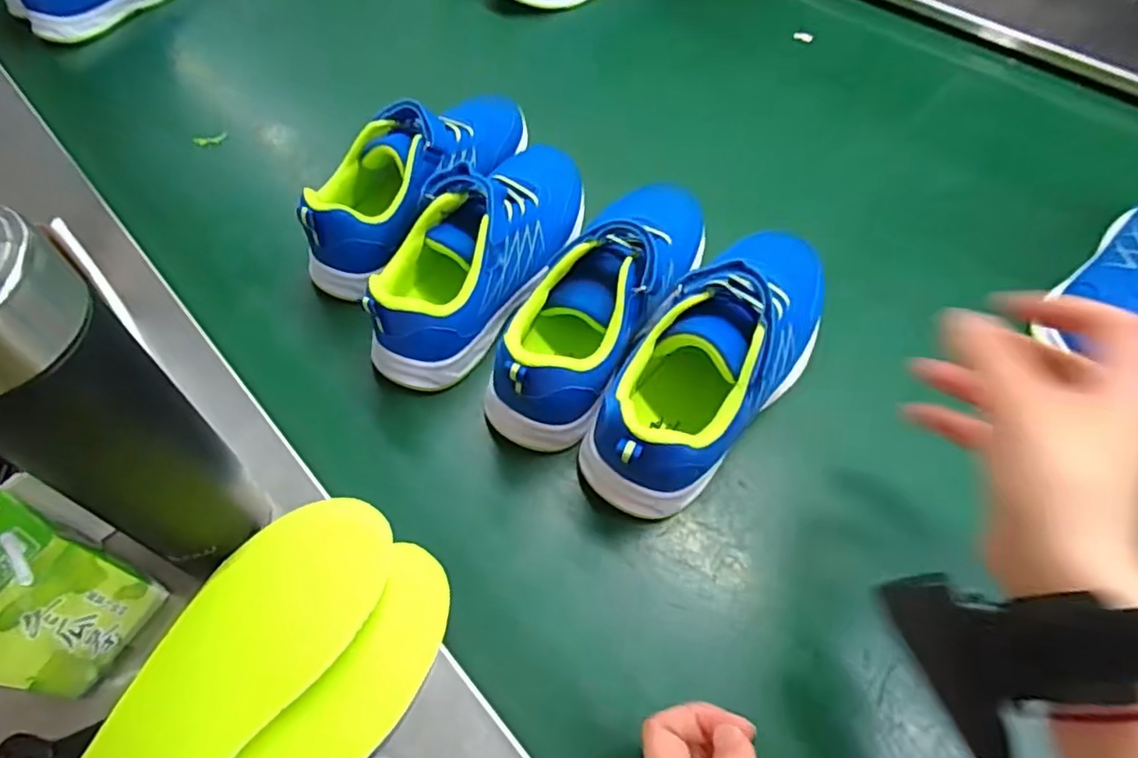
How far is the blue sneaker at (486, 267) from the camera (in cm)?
45.6
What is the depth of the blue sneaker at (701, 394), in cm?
38.9
